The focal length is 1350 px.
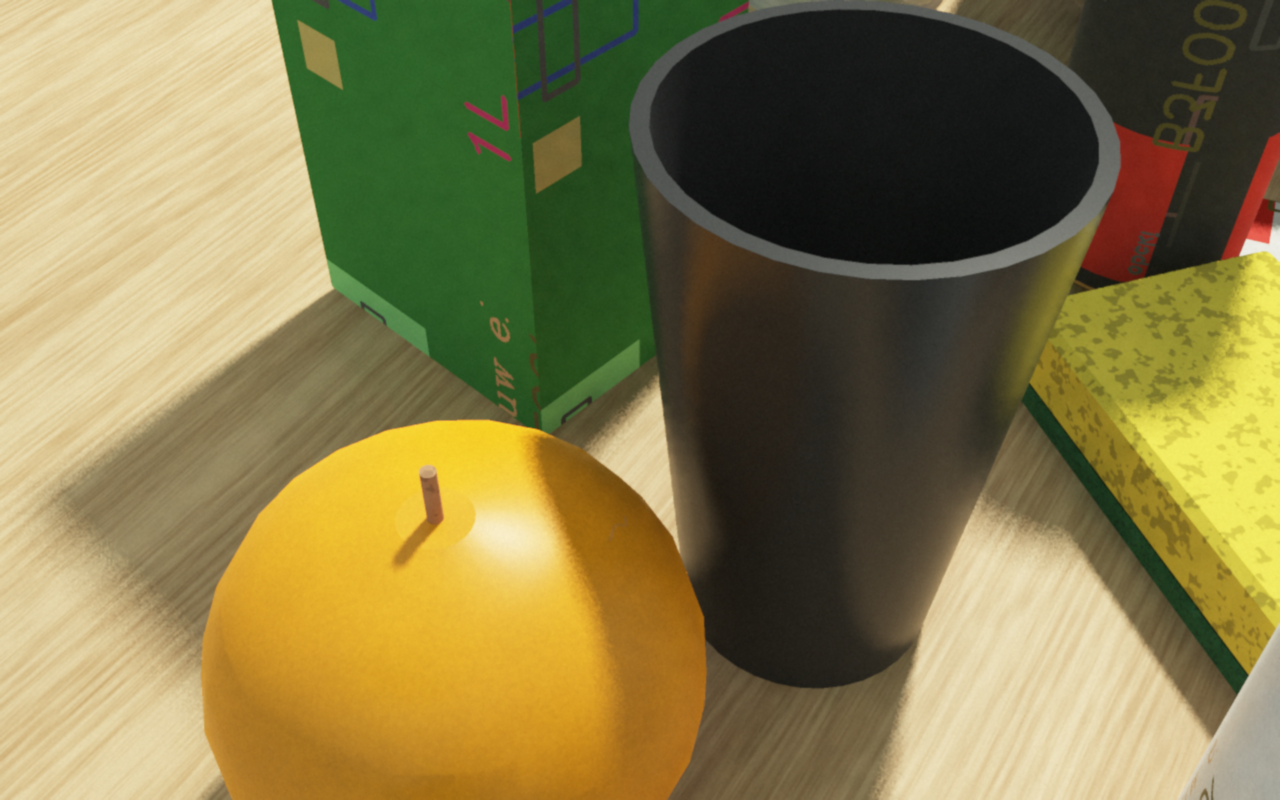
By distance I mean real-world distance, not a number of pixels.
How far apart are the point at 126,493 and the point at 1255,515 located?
0.235 m

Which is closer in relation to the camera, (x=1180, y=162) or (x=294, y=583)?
(x=294, y=583)

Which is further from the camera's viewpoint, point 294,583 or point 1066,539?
point 1066,539

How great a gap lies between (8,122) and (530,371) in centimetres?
20.7

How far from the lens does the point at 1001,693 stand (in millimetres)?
263

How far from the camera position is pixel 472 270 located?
0.953 ft

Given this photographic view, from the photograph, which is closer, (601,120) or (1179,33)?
(601,120)

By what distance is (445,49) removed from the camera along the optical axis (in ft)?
0.829

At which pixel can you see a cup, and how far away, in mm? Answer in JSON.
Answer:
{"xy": [839, 362], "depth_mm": 189}

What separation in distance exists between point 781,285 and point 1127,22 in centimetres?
15.9

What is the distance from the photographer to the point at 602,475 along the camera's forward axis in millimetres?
216

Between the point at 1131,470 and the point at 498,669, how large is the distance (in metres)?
0.155

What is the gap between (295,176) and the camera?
0.381m

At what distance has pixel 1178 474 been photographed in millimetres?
269

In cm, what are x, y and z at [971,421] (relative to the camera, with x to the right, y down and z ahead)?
(5.0, 0.3, 20.5)

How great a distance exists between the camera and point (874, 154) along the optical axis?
240mm

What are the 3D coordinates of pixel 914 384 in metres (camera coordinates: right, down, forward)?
(0.039, -0.002, 0.193)

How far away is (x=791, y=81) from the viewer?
0.231 meters
